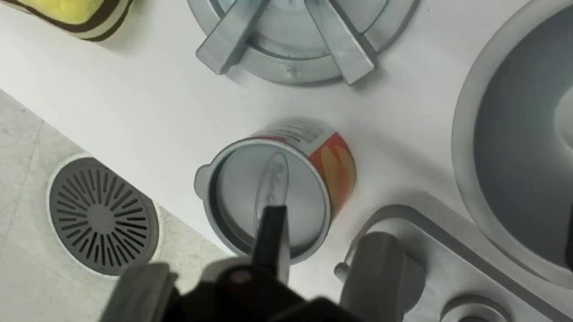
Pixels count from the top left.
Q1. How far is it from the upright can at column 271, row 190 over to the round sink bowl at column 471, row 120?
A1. approx. 0.11 meters

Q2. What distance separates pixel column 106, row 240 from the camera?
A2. approx. 1.13 meters

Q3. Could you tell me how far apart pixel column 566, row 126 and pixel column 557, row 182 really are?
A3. approx. 0.03 meters

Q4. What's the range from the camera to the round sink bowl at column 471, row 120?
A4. approx. 0.26 meters

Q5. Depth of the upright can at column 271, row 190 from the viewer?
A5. approx. 0.26 meters

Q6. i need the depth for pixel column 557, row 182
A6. approx. 0.27 meters

